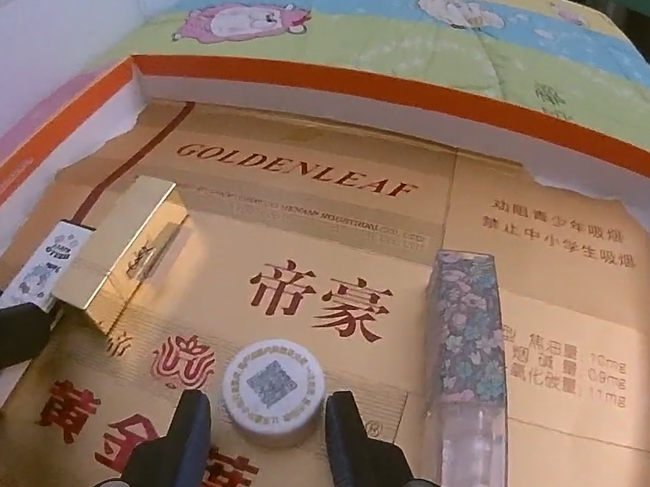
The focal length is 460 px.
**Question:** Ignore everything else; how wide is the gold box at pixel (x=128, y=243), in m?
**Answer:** 0.026 meters

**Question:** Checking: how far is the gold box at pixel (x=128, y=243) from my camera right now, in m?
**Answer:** 0.154 meters

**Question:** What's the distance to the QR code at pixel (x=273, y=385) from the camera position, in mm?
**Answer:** 125 millimeters

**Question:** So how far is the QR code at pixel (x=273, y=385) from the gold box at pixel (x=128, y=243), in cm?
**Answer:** 7.1 centimeters

